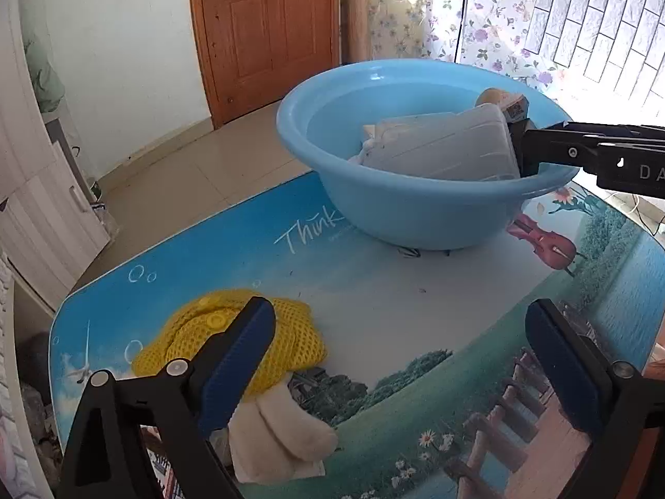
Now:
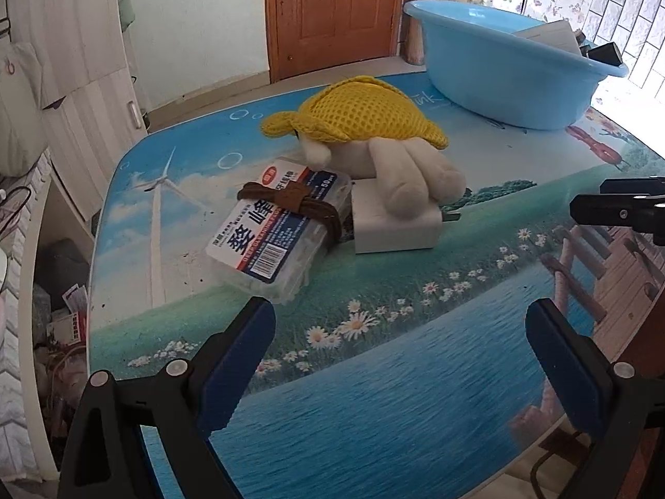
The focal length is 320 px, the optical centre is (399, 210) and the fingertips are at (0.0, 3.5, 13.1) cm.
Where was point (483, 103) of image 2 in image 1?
[389, 235]
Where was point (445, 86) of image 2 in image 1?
[344, 211]
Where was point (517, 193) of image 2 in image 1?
[424, 377]
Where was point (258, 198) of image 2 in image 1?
[156, 450]
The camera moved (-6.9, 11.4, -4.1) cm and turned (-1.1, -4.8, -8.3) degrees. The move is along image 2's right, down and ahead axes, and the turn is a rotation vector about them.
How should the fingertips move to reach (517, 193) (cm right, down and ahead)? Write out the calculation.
Match in image 1: (424, 377)
Lens distortion: too large to triangulate
Estimated depth ≈ 22.0 cm
Right of the camera ≈ 8.6 cm
Down from the camera ≈ -1.2 cm
From the fingertips = (right, down, depth) - fingertips = (8.6, -1.2, 22.0) - (0.0, 3.5, 13.1) = (8.6, -4.7, 8.9) cm
Would the fingertips close on that exact spot? no
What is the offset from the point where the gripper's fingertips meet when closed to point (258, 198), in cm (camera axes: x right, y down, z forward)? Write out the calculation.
Match in image 1: (156, 450)
Lens distortion: too large to triangulate
Estimated depth ≈ 15.0 cm
Right of the camera ≈ -7.1 cm
Down from the camera ≈ -0.6 cm
From the fingertips = (right, down, depth) - fingertips = (-7.1, -0.6, 15.0) - (0.0, 3.5, 13.1) = (-7.1, -4.1, 1.9) cm
Would the fingertips close on that exact spot? no
